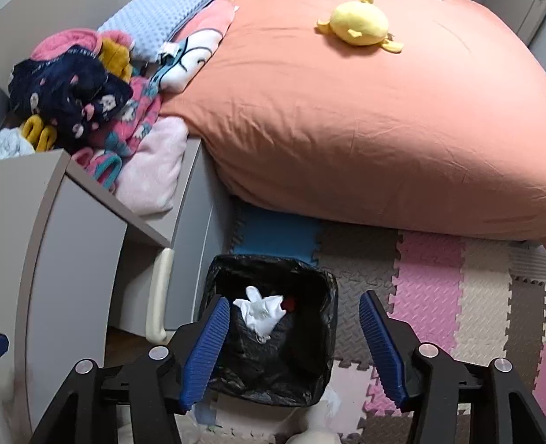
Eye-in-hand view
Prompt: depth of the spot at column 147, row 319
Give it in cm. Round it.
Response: approx. 47 centimetres

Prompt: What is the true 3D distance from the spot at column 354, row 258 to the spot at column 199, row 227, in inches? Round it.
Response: approx. 21 inches

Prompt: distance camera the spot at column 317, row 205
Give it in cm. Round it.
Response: approx. 81 centimetres

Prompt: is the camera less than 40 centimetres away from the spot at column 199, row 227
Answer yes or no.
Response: no

